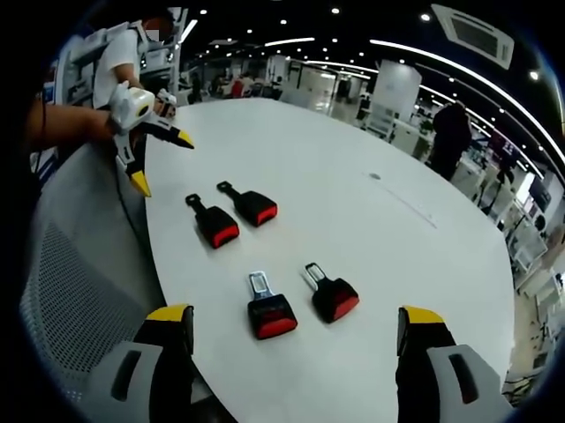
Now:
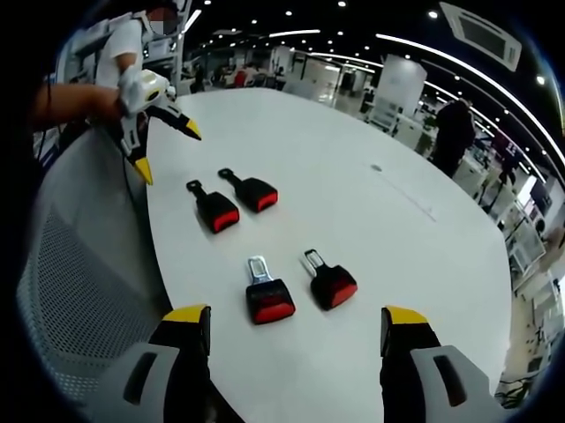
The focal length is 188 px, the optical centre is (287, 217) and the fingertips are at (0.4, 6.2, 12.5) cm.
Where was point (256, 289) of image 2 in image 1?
[258, 304]
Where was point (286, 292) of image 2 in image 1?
[288, 306]
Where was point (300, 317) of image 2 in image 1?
[302, 331]
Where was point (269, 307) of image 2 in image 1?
[271, 323]
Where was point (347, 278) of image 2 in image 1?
[348, 290]
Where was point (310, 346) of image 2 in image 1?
[313, 359]
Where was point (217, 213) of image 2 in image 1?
[217, 228]
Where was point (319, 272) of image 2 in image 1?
[320, 286]
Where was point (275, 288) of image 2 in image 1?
[277, 303]
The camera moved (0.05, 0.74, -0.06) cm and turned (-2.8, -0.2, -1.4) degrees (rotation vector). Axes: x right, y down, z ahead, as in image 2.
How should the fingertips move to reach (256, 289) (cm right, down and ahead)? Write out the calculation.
Same point in image 1: (258, 304)
Lens distortion: small
With the camera's turn undone = (258, 304) rotated by (2.8, 0.2, 1.4) degrees = (257, 292)
Shift in y = 292 − 289 = 3 px, too small to triangulate
Depth by eye ≈ 20.4 cm
Right of the camera ≈ -3.6 cm
Down from the camera ≈ 8.3 cm
Offset = (right, down, depth) − fingertips = (-3.6, 8.3, 20.4) − (0.4, 6.2, 12.5) = (-4.0, 2.1, 7.9) cm
Between the fingers? no
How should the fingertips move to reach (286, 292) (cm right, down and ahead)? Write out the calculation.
Same point in image 1: (288, 306)
Lens distortion: small
With the camera's turn undone = (288, 306) rotated by (2.8, 0.2, 1.4) degrees = (287, 295)
Shift in y = 295 − 292 = 3 px, too small to triangulate
Depth by eye ≈ 20.7 cm
Right of the camera ≈ -0.2 cm
Down from the camera ≈ 8.7 cm
Offset = (right, down, depth) − fingertips = (-0.2, 8.7, 20.7) − (0.4, 6.2, 12.5) = (-0.6, 2.5, 8.2) cm
Between the fingers? no
